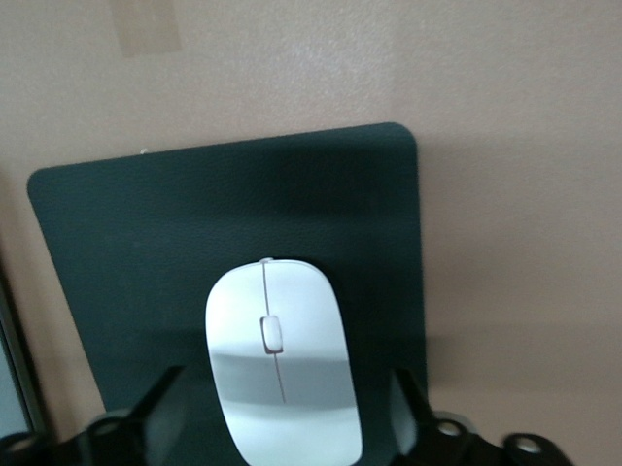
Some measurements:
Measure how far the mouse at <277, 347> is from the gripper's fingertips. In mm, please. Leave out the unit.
17

